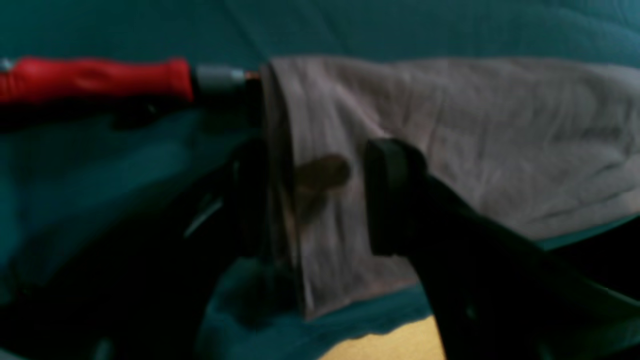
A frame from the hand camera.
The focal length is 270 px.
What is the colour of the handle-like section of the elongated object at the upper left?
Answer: Red
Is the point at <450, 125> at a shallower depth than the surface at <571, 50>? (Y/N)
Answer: Y
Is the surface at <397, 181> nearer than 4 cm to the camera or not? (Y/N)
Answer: N
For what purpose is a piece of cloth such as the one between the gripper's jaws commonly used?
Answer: Wiping or covering things
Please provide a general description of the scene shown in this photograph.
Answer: A dark two-fingered gripper reaches towards a piece of folded, wrinkled fabric lying on a dark teal surface. An elongated object with a bright section lies at the upper left, and a patch of pale yellowish-tan material is visible at the bottom. The scene is dimly lit and somewhat blurred.
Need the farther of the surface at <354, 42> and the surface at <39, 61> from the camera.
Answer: the surface at <354, 42>
